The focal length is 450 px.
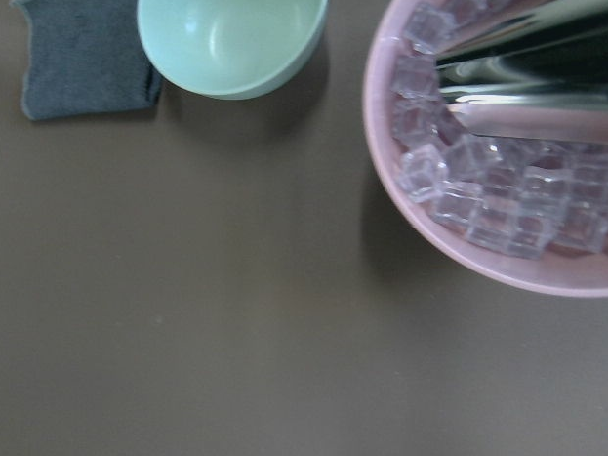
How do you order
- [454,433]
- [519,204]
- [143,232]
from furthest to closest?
[143,232] → [454,433] → [519,204]

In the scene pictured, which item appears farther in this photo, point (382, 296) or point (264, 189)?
point (264, 189)

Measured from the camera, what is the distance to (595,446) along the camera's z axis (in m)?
0.283

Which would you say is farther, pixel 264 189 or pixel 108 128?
pixel 108 128

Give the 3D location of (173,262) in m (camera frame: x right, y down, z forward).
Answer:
(-0.104, 0.027, 0.360)

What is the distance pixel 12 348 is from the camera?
15.44 inches

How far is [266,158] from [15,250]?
0.243m

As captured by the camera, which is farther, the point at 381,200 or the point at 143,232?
the point at 143,232

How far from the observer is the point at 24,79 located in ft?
1.341

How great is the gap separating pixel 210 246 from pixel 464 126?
0.668 feet

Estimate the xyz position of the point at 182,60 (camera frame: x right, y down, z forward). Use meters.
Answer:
(-0.089, -0.123, 0.331)

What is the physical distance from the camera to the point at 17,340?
15.42 inches

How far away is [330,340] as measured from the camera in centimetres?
32.7

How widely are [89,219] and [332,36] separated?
24.8 cm

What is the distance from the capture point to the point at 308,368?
12.98 inches

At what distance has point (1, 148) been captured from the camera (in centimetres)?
41.0

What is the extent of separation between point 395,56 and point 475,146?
0.073m

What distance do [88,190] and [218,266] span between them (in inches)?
5.32

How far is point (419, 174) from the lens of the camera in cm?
26.7

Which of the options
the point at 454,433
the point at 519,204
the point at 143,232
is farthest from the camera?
the point at 143,232

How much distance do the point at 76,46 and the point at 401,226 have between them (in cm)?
31.5

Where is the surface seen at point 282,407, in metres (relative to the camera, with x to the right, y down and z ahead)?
(-0.016, 0.132, 0.332)

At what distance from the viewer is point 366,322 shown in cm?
32.2
